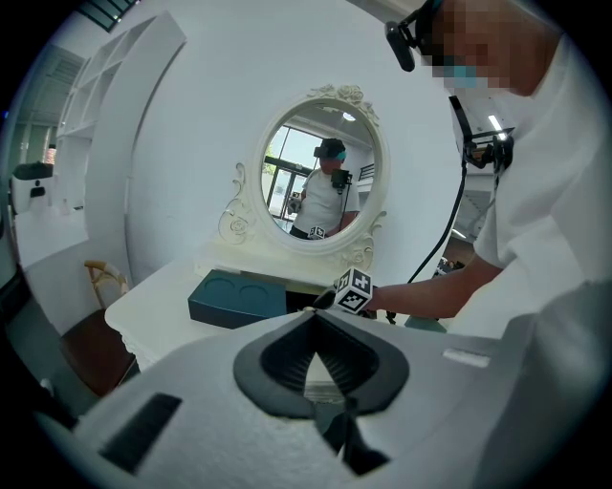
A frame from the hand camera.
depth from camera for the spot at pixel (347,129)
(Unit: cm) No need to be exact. ~52cm
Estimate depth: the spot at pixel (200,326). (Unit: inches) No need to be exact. ~12in
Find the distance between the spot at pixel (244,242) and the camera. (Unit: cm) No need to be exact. ~56cm
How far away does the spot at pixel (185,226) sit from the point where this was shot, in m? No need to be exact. ~0.51m
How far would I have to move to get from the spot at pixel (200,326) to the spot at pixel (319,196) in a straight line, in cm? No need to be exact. ~61cm
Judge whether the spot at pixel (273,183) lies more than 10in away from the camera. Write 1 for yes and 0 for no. 1
